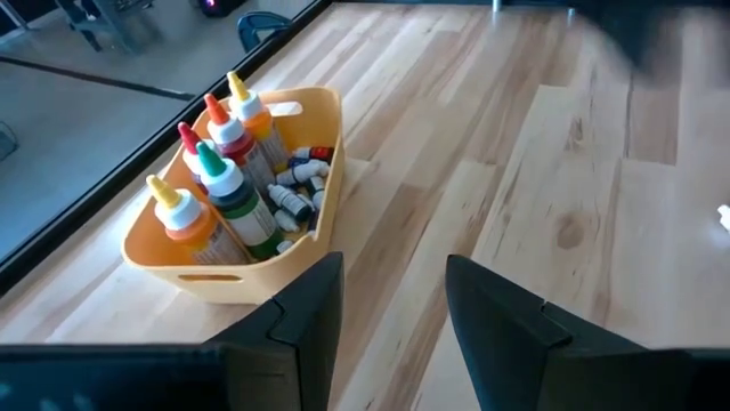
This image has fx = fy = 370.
Please report the distance between the fingertips and the white cap at 178,217.

The gap is 20.6 centimeters.

